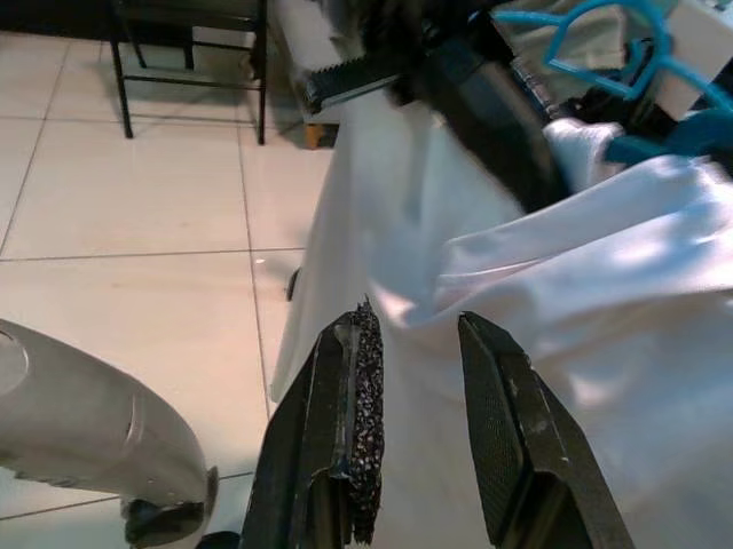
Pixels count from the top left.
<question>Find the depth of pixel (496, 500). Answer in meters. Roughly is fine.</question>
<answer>0.08 meters</answer>
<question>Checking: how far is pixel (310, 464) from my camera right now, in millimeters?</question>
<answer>68 millimeters</answer>
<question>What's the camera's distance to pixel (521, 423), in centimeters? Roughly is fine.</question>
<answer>7 centimeters</answer>
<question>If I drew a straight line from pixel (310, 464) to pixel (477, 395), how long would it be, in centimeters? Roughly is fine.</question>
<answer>4 centimeters</answer>
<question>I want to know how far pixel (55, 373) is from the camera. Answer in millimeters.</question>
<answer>322 millimeters</answer>
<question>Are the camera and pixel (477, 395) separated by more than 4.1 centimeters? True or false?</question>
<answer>true</answer>
